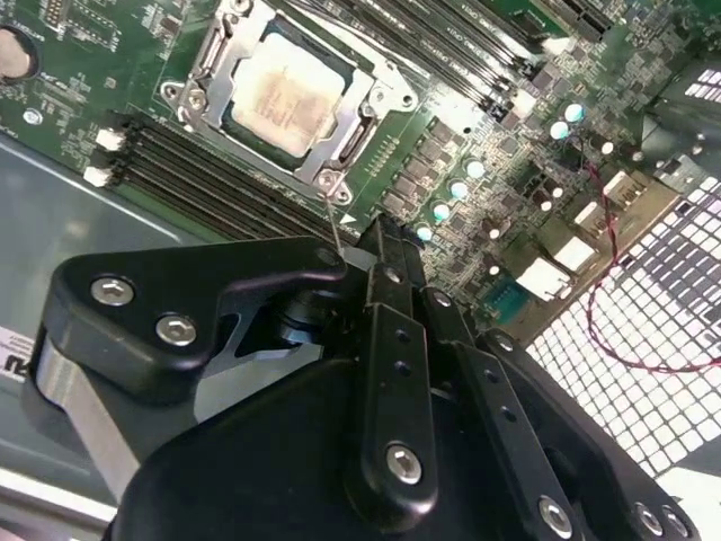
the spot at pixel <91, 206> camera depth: 21.7 centimetres
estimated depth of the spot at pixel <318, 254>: 11.0 centimetres
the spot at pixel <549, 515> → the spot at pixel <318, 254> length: 7.1 centimetres
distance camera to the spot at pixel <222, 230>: 23.8 centimetres
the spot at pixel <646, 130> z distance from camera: 20.9 centimetres
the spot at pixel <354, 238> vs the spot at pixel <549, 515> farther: the spot at pixel <354, 238>
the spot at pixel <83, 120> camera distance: 21.2 centimetres
